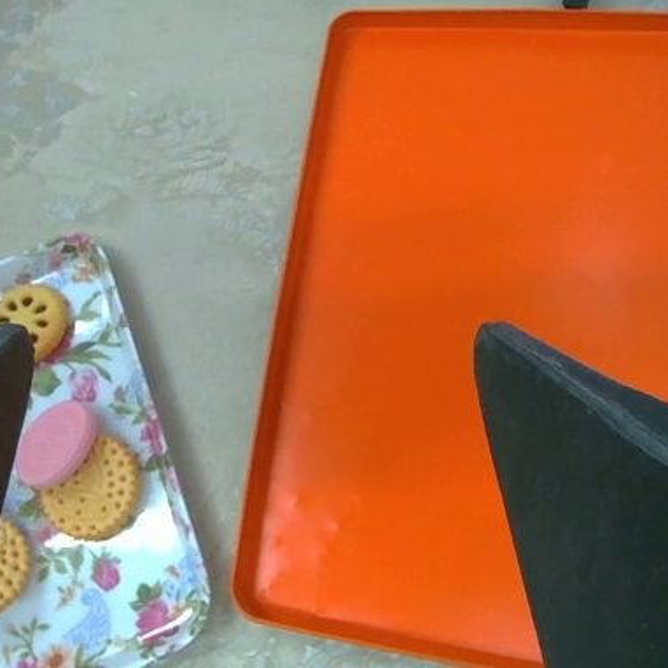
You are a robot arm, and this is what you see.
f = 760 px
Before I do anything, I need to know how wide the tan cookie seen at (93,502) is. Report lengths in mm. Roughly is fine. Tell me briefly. 47 millimetres or so.
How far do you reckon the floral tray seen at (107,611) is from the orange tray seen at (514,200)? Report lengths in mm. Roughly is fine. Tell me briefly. roughly 273 millimetres
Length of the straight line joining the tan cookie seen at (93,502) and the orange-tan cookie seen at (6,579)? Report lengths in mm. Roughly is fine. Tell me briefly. ~49 millimetres
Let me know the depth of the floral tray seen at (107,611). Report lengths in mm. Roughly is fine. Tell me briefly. The camera is 337 millimetres from the floral tray seen at (107,611).
